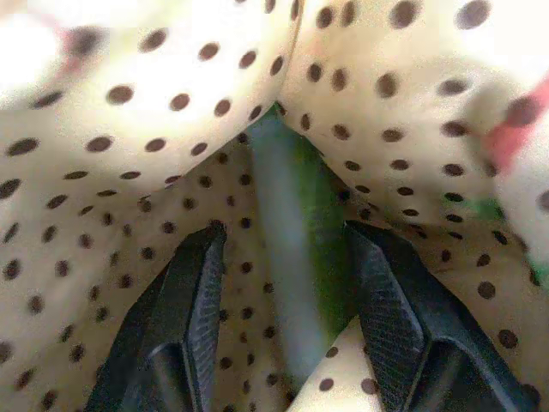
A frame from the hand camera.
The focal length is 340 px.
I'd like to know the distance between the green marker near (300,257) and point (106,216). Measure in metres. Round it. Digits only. 0.06
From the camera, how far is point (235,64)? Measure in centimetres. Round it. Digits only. 6
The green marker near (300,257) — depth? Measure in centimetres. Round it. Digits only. 10
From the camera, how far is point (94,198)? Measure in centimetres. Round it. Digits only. 8
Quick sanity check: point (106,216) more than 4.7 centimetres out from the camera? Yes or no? Yes
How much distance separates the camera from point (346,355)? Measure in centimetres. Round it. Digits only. 8
